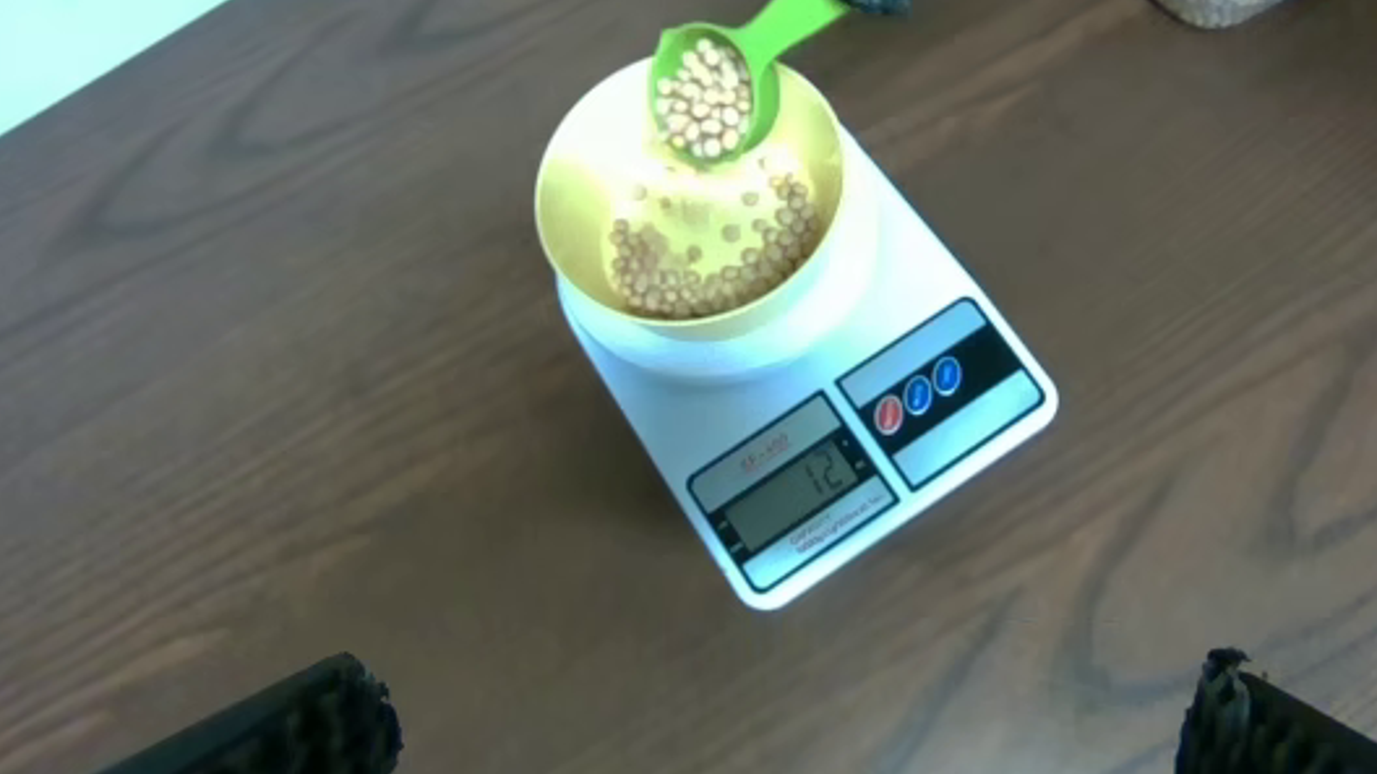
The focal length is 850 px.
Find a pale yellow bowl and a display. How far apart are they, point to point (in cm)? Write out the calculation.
Pale yellow bowl: pixel (606, 157), depth ≈ 34.8 cm
Display: pixel (814, 480), depth ≈ 33.9 cm
Offset across the image ≈ 15.8 cm
Depth offset = 34.8 - 33.9 = 0.9 cm
Distance = √(offset across the image² + depth offset²) = √(15.8² + 0.9²) = 15.8 cm
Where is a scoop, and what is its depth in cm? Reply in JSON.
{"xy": [801, 11], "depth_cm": 26.3}
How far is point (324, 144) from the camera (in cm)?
44.9
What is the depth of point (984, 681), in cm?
32.4
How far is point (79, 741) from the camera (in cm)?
35.7
